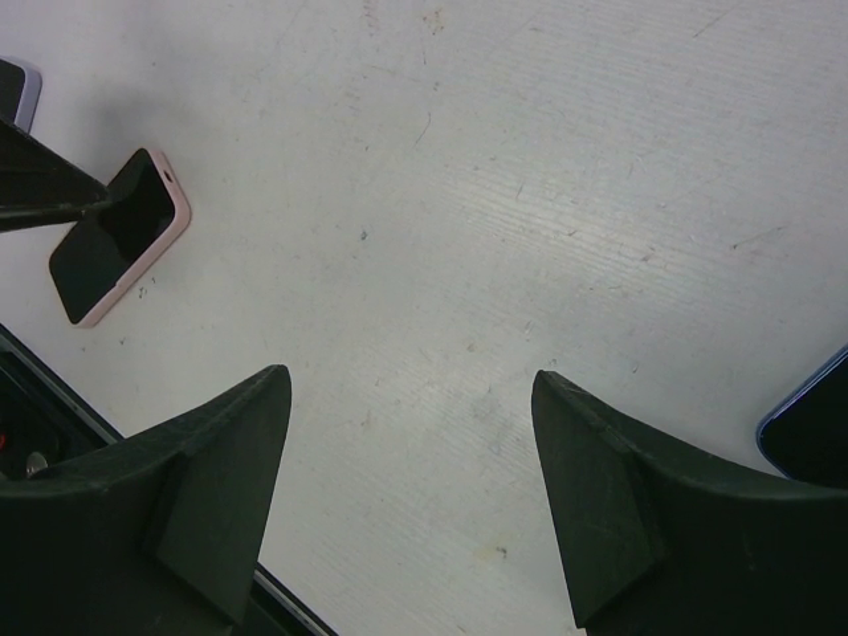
| viewer distance to the dark blue rectangular phone at (x=802, y=436) | 20.7 cm. |
| sideways move to the dark blue rectangular phone at (x=802, y=436) | Right 15.6 cm. |
| the pink phone case at (x=130, y=277) left or right of hand | Left. |
| the pink phone case at (x=130, y=277) distance along gripper axis | 19.1 cm. |
